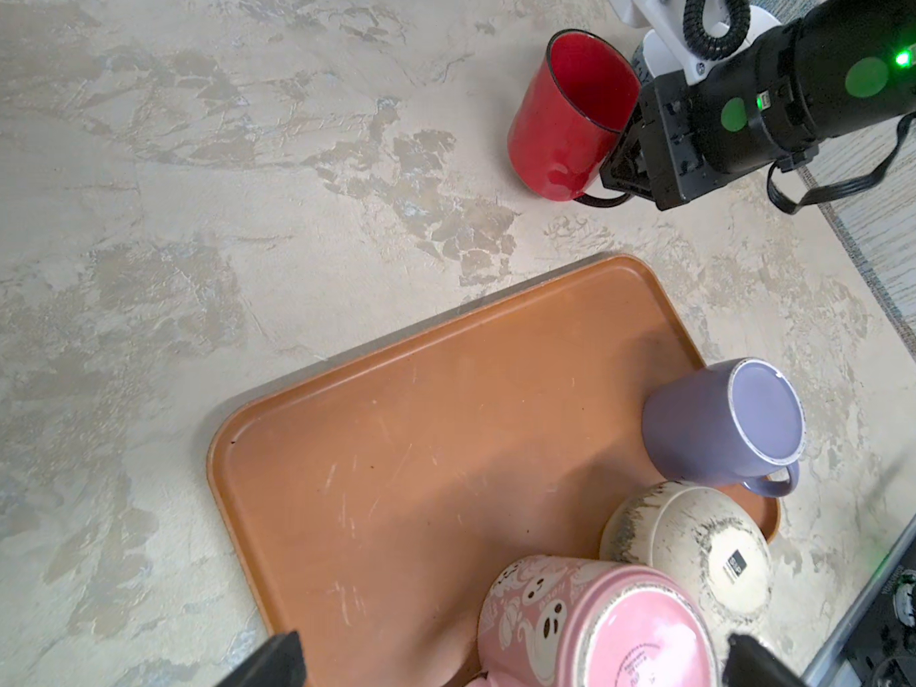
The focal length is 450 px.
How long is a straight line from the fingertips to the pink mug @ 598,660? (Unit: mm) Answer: 126
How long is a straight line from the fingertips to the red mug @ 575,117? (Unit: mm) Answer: 329
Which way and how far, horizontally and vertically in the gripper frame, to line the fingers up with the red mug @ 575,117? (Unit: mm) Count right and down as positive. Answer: 51, -90
